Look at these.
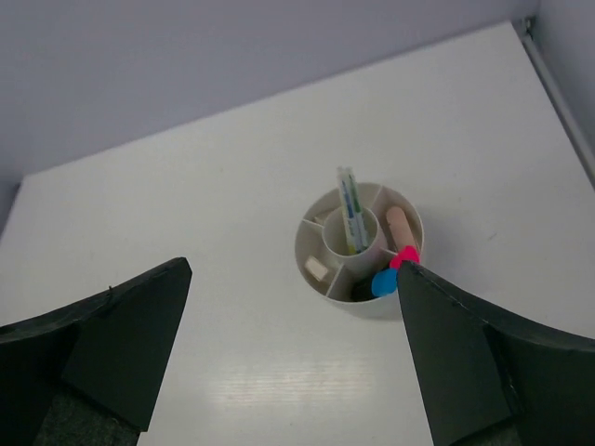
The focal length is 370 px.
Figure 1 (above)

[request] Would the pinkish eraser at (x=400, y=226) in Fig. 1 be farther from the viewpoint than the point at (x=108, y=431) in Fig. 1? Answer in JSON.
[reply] {"estimate": true}
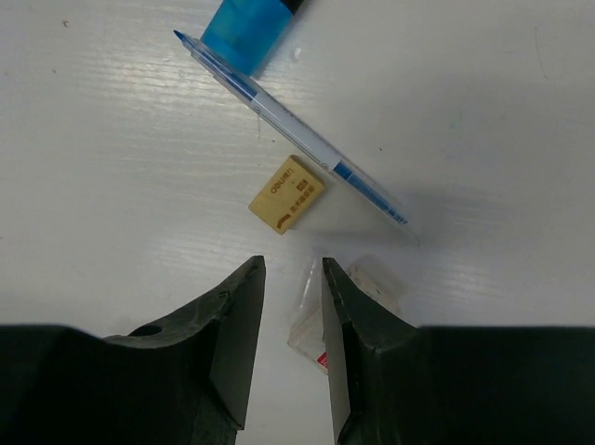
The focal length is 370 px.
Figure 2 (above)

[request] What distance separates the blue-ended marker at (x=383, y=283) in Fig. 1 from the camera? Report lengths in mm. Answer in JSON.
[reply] {"estimate_mm": 371}
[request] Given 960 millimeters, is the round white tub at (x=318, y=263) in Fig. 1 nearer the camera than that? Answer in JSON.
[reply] {"estimate": true}
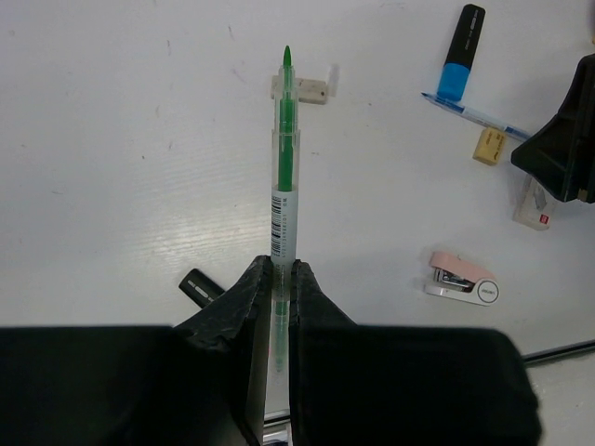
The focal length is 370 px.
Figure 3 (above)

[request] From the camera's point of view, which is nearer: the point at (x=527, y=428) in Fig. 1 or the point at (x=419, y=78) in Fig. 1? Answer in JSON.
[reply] {"estimate": "point at (x=527, y=428) in Fig. 1"}
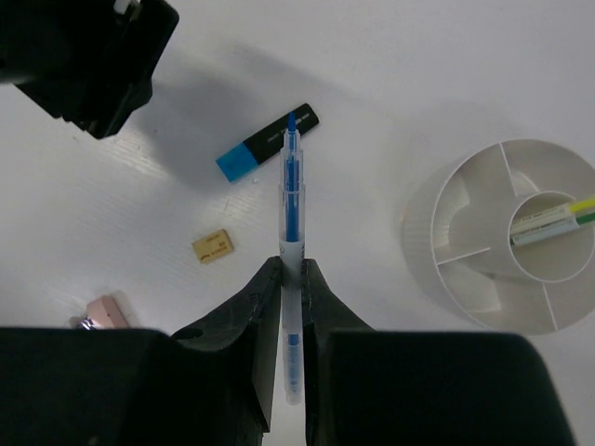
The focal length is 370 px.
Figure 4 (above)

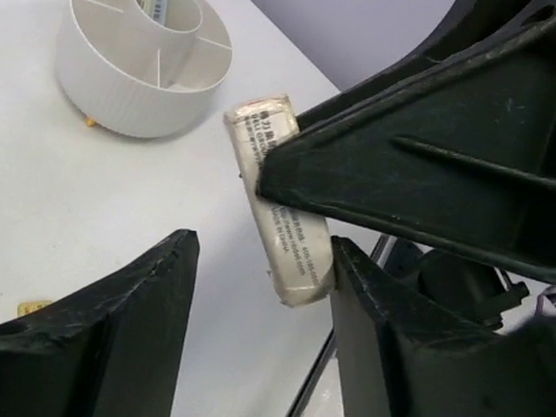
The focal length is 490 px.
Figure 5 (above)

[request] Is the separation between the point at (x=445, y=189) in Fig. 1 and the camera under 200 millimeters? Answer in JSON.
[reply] {"estimate": false}
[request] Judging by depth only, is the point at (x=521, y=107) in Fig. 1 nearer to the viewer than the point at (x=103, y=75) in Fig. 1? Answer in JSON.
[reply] {"estimate": true}
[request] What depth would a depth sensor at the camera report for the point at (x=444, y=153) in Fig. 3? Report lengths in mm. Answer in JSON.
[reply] {"estimate_mm": 373}
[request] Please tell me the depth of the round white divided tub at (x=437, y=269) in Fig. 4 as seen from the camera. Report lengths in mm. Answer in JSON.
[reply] {"estimate_mm": 262}
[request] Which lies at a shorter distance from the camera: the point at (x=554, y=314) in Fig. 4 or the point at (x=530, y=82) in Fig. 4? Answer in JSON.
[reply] {"estimate": "point at (x=554, y=314) in Fig. 4"}
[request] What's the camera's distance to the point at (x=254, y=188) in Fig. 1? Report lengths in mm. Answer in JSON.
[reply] {"estimate_mm": 613}
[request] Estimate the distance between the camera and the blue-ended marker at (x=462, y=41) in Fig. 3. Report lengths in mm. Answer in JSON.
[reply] {"estimate_mm": 369}
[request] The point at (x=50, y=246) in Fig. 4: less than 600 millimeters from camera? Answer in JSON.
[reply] {"estimate": true}
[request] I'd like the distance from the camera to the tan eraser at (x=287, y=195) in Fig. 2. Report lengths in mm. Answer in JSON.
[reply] {"estimate_mm": 171}
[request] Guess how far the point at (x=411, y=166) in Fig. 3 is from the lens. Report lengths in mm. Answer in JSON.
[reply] {"estimate_mm": 370}
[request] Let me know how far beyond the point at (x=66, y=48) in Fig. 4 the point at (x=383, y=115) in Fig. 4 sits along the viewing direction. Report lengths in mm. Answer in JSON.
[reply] {"estimate_mm": 172}
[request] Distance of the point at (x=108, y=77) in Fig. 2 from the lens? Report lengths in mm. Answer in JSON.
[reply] {"estimate_mm": 172}
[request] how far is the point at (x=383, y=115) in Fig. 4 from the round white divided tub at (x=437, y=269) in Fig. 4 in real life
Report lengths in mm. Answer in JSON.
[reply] {"estimate_mm": 172}
